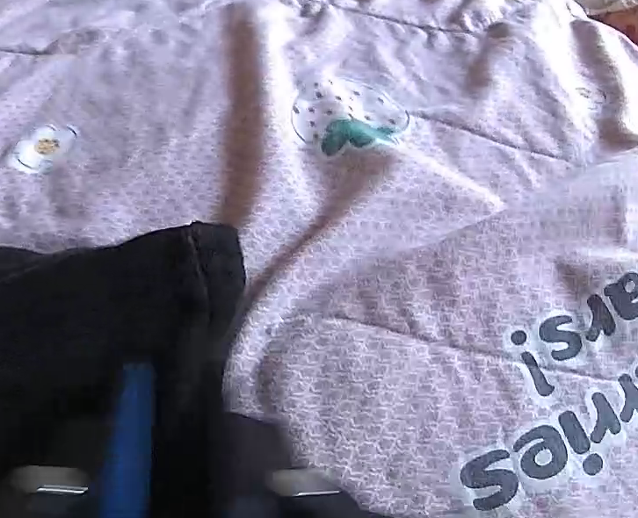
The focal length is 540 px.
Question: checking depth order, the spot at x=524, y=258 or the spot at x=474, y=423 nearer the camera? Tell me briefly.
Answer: That would be the spot at x=474, y=423.

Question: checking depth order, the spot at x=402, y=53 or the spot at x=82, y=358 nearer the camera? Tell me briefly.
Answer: That would be the spot at x=82, y=358.

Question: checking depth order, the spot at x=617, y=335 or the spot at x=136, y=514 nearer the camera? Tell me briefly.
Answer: That would be the spot at x=136, y=514.

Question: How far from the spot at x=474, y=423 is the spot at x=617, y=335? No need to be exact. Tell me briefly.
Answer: Looks like 66 mm.

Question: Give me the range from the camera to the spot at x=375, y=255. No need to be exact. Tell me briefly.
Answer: It's 177 mm away.

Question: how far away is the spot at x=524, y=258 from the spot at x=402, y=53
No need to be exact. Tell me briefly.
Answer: It's about 153 mm.

